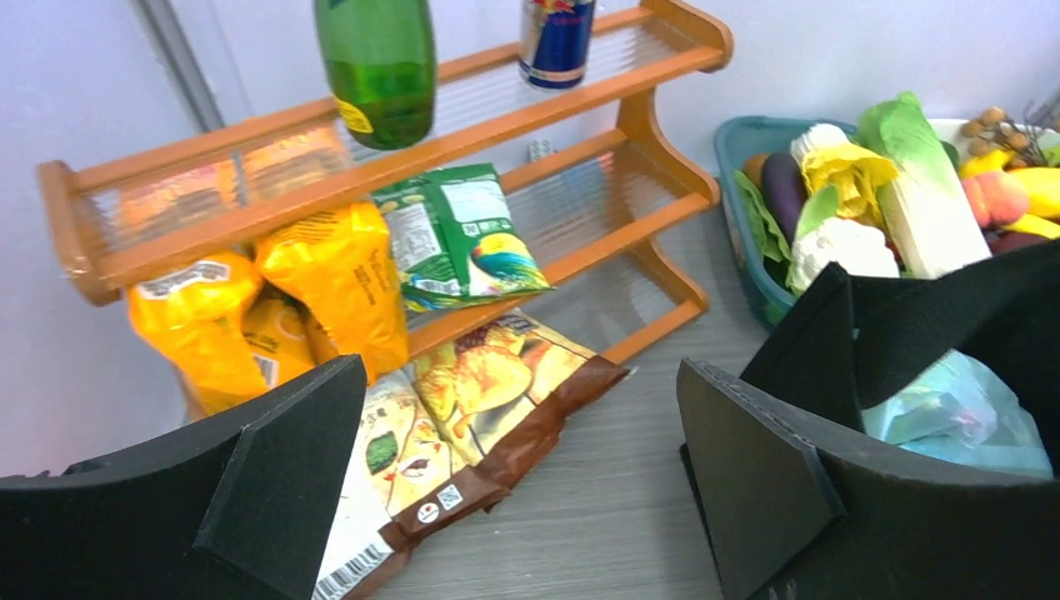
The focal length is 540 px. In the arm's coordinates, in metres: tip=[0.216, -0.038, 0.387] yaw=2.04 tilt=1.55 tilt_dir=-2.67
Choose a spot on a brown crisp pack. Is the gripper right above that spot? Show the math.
Brown crisp pack: at (509, 378)
Where the gripper would land: (513, 487)
Error right in the picture: about -0.004 m
Error up in the picture: about 0.171 m
Picture right, in the arm's axes = (cos(yaw), sin(yaw)) = (cos(2.04), sin(2.04)) = (-0.452, 0.892)
Picture up, in the arm's axes = (-sin(yaw), cos(yaw)) = (-0.892, -0.452)
Move = error right * picture right + error up * picture up = -0.004 * (-0.452, 0.892) + 0.171 * (-0.892, -0.452) = (-0.151, -0.081) m
Goal = tip + move = (0.216, -0.038) + (-0.151, -0.081) = (0.065, -0.119) m
Distance to move = sqrt((-0.151)^2 + (-0.081)^2) = 0.171 m
Lined up (within 0.02 m)? 0.171 >= 0.02, so no
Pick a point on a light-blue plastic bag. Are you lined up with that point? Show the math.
Light-blue plastic bag: at (955, 418)
Where the gripper would land: (513, 487)
Error right in the picture: about 0.205 m
Error up in the picture: about 0.035 m
Picture right, in the arm's axes = (cos(yaw), sin(yaw)) = (cos(2.04), sin(2.04)) = (-0.452, 0.892)
Picture up, in the arm's axes = (-sin(yaw), cos(yaw)) = (-0.892, -0.452)
Move = error right * picture right + error up * picture up = 0.205 * (-0.452, 0.892) + 0.035 * (-0.892, -0.452) = (-0.124, 0.167) m
Goal = tip + move = (0.216, -0.038) + (-0.124, 0.167) = (0.092, 0.129) m
Distance to move = sqrt((-0.124)^2 + 0.167^2) = 0.208 m
Lined up (within 0.02 m)? 0.208 >= 0.02, so no
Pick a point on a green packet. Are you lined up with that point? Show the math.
Green packet: at (465, 263)
Where the gripper would land: (513, 487)
Error right in the picture: about -0.041 m
Error up in the picture: about 0.222 m
Picture right, in the arm's axes = (cos(yaw), sin(yaw)) = (cos(2.04), sin(2.04)) = (-0.452, 0.892)
Picture up, in the arm's axes = (-sin(yaw), cos(yaw)) = (-0.892, -0.452)
Move = error right * picture right + error up * picture up = -0.041 * (-0.452, 0.892) + 0.222 * (-0.892, -0.452) = (-0.179, -0.137) m
Goal = tip + move = (0.216, -0.038) + (-0.179, -0.137) = (0.037, -0.175) m
Distance to move = sqrt((-0.179)^2 + (-0.137)^2) = 0.225 m
Lined up (within 0.02 m)? 0.225 >= 0.02, so no
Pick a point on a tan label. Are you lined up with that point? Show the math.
Tan label: at (355, 119)
Where the gripper would land: (513, 487)
Error right in the picture: about -0.104 m
Error up in the picture: about 0.222 m
Picture right, in the arm's axes = (cos(yaw), sin(yaw)) = (cos(2.04), sin(2.04)) = (-0.452, 0.892)
Picture up, in the arm's axes = (-sin(yaw), cos(yaw)) = (-0.892, -0.452)
Move = error right * picture right + error up * picture up = -0.104 * (-0.452, 0.892) + 0.222 * (-0.892, -0.452) = (-0.151, -0.193) m
Goal = tip + move = (0.216, -0.038) + (-0.151, -0.193) = (0.065, -0.231) m
Distance to move = sqrt((-0.151)^2 + (-0.193)^2) = 0.245 m
Lined up (within 0.02 m)? 0.245 >= 0.02, so no
